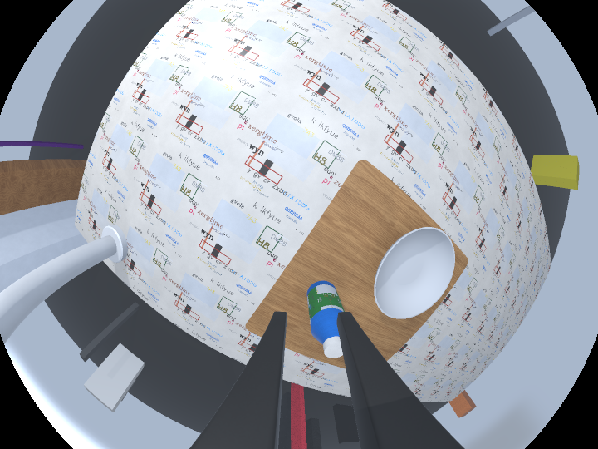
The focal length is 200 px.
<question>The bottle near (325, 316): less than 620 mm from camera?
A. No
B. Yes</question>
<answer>B</answer>
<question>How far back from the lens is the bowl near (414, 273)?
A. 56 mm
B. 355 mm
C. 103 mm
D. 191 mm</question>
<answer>B</answer>
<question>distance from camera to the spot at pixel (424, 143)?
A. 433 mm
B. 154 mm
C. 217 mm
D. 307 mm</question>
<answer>D</answer>
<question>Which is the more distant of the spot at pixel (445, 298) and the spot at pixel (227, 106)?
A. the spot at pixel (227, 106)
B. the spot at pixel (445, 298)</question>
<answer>B</answer>
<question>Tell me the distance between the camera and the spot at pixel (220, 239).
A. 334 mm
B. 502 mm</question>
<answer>A</answer>
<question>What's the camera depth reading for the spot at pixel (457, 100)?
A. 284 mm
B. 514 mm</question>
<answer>A</answer>
